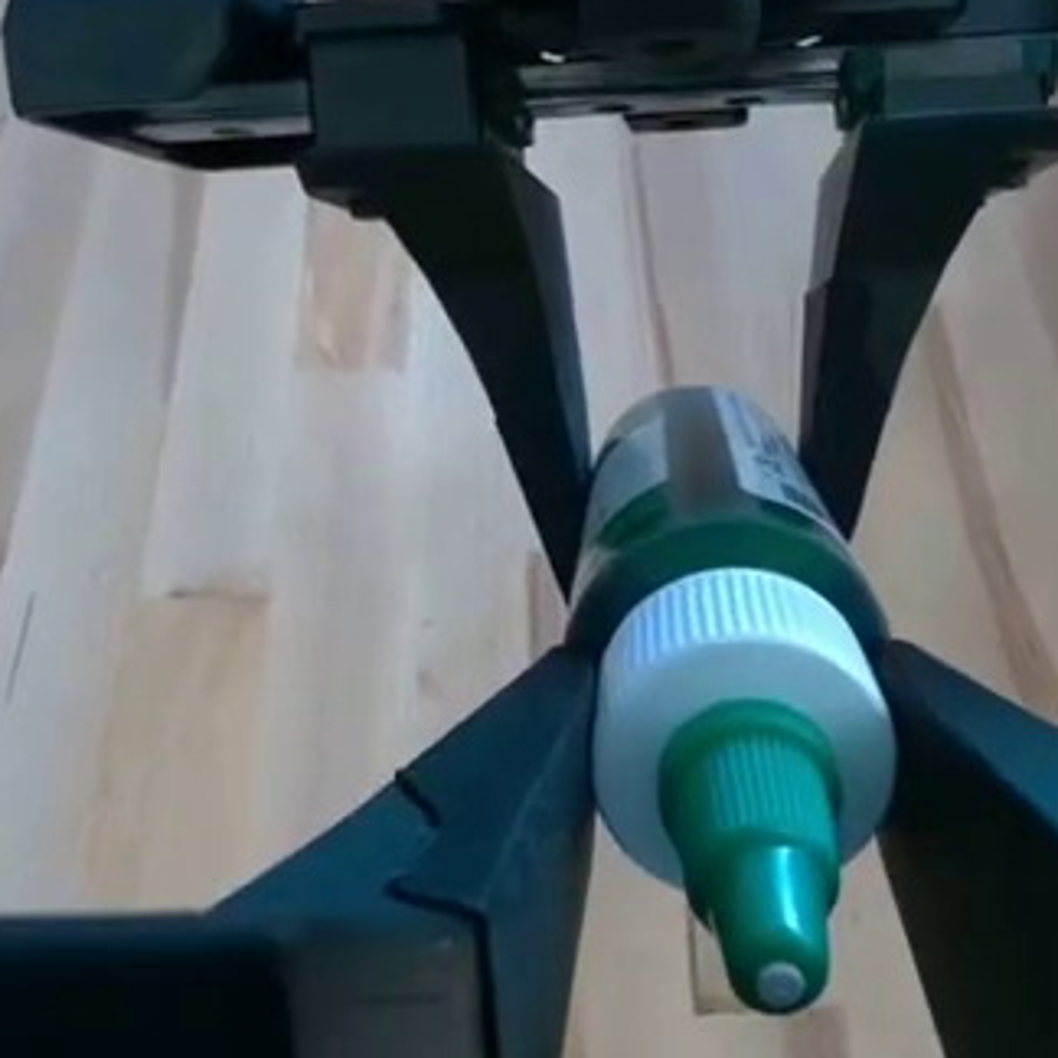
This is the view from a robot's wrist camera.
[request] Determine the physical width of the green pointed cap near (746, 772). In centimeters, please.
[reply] 1.2 cm
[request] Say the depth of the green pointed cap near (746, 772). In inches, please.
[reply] 3.4 in
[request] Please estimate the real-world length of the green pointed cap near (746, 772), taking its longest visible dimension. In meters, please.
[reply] 0.024 m
